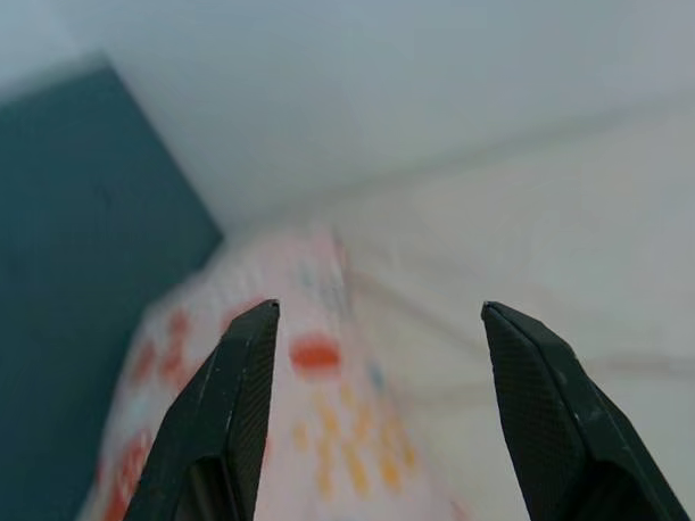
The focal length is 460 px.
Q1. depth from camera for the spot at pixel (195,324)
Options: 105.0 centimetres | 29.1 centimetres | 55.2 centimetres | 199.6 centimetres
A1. 55.2 centimetres

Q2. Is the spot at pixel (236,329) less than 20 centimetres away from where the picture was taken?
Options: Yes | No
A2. Yes

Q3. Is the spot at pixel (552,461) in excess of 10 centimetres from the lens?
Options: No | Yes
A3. No

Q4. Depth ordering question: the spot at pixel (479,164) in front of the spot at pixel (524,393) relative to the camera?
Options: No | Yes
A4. No

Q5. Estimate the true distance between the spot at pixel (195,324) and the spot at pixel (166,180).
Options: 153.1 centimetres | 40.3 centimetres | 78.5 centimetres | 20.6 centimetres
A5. 40.3 centimetres

